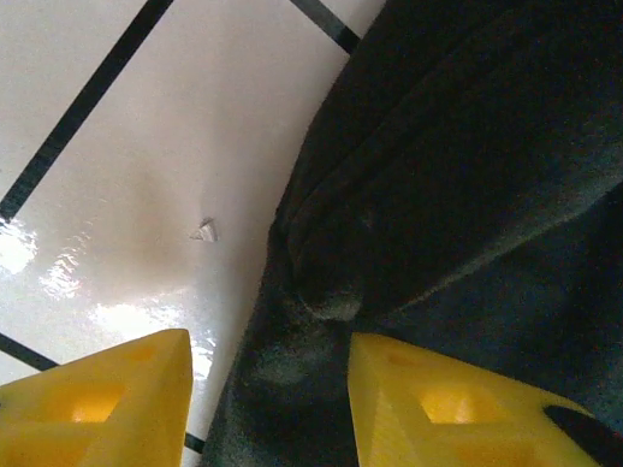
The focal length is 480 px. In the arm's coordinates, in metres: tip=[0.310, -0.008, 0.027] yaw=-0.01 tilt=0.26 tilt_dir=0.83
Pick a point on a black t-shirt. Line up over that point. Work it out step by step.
Black t-shirt: pixel (458, 155)
Spot straight below the gripper: (262, 328)
Offset right in the picture ≈ 0.038 m
Offset up in the picture ≈ 0.037 m
Picture right, in the arm's axes = (cos(yaw), sin(yaw)) = (cos(-0.01), sin(-0.01)) = (1.000, -0.010)
Picture up, in the arm's axes = (-sin(yaw), cos(yaw)) = (0.010, 1.000)
Move = offset right × picture right + offset up × picture up = 0.038 × (1.000, -0.010) + 0.037 × (0.010, 1.000) = (0.038, 0.037) m
Target = tip + move = (0.310, -0.008) + (0.038, 0.037) = (0.348, 0.029) m
Distance to move = √(0.038² + 0.037²) = 0.053 m
Lined up to begin with (within 0.02 m)? 0.053 ≥ 0.02, so no
